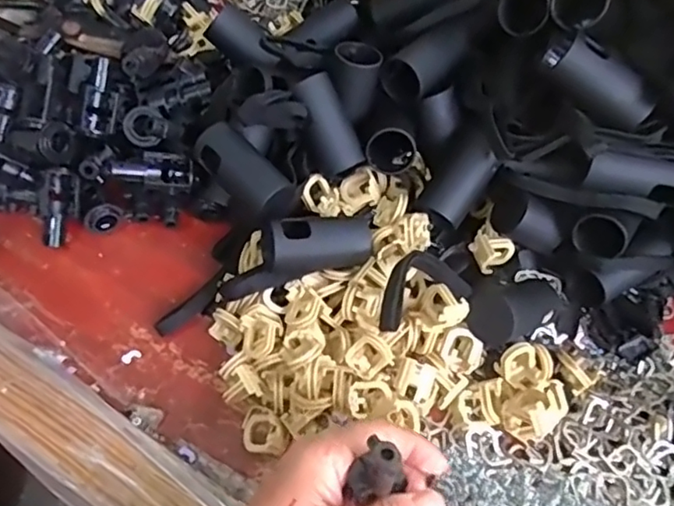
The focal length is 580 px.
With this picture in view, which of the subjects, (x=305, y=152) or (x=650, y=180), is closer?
(x=650, y=180)

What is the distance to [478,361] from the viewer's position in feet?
1.161

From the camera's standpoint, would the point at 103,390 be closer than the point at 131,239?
Yes

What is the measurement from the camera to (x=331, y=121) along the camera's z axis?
0.370 metres

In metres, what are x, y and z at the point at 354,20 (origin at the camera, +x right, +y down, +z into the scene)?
(0.013, -0.176, 0.440)

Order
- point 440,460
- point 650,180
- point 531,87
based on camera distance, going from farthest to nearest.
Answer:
point 531,87 → point 650,180 → point 440,460

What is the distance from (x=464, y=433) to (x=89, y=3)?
1.397 ft

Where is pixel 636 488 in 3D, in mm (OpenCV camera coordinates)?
(169, 133, 338)

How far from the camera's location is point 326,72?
367mm

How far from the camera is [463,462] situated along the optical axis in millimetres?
340

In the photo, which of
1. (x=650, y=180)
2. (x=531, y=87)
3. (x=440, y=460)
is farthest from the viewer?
(x=531, y=87)

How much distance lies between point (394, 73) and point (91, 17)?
26.4 centimetres

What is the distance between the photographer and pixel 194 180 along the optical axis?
0.387 meters

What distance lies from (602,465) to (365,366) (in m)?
0.147

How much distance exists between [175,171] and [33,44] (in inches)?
6.00

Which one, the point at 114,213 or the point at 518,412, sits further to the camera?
the point at 114,213

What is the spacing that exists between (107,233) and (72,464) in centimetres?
15.3

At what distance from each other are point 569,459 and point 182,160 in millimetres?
307

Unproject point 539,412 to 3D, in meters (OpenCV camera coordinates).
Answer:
(0.111, 0.088, 0.326)

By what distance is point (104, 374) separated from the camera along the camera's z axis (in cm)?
36.0

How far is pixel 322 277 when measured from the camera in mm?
365

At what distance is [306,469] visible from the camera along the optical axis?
26.0 centimetres

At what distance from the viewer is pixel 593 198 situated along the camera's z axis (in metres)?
0.351
